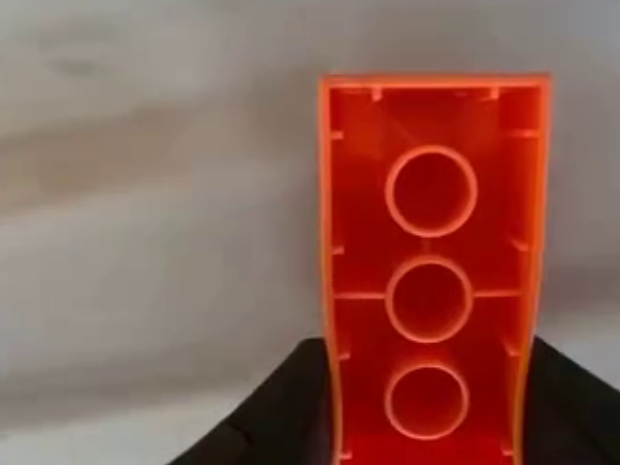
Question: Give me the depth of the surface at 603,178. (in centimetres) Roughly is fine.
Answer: around 10 centimetres

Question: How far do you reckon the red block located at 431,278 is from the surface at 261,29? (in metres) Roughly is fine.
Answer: around 0.05 metres

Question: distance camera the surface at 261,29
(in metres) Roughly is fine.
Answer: around 0.11 metres

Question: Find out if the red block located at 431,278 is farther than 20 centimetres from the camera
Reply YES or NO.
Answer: NO

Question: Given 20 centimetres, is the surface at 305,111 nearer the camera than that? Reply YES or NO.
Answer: YES

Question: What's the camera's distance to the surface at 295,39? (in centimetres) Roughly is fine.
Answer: around 11 centimetres

